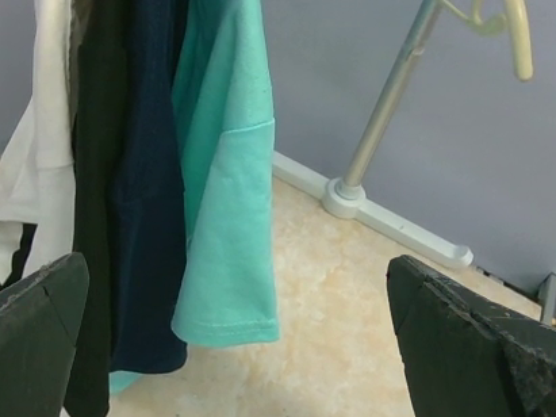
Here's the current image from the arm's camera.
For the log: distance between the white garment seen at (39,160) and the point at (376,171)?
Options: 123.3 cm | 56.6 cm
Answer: 56.6 cm
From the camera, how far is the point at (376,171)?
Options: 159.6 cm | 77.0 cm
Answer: 77.0 cm
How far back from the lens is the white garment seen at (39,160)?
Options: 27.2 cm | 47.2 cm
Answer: 27.2 cm
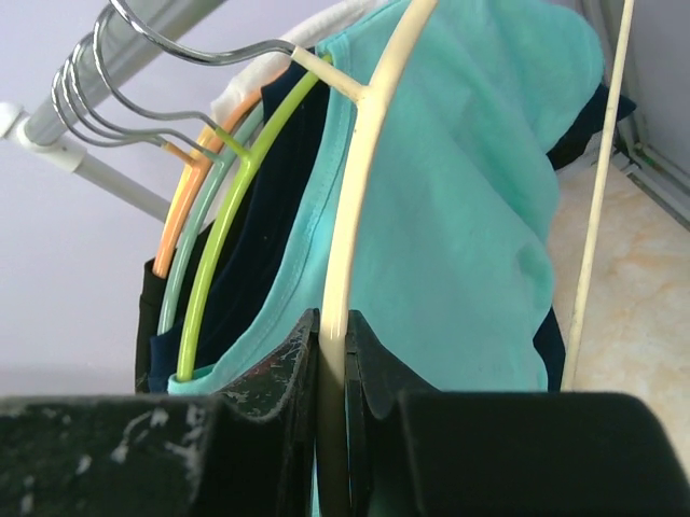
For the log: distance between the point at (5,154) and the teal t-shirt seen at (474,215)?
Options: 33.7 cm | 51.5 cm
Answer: 51.5 cm
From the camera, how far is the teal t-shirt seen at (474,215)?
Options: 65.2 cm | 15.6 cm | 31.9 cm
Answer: 31.9 cm
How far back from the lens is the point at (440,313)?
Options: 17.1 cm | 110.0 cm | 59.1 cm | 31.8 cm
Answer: 31.8 cm
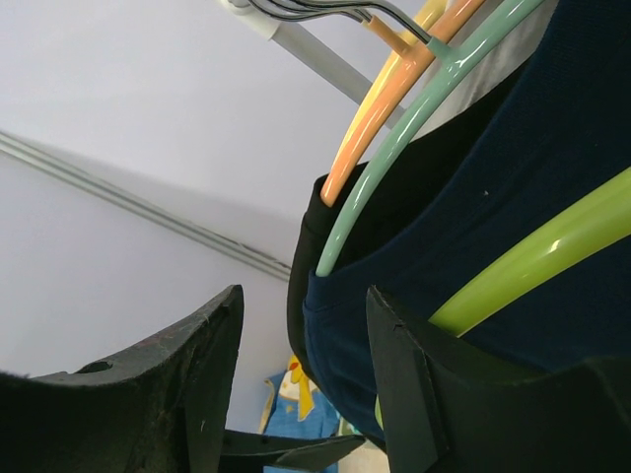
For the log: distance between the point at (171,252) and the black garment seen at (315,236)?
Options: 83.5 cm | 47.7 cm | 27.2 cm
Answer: 83.5 cm
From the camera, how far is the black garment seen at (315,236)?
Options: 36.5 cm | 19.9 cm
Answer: 19.9 cm
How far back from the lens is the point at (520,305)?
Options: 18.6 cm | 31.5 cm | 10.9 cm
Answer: 18.6 cm
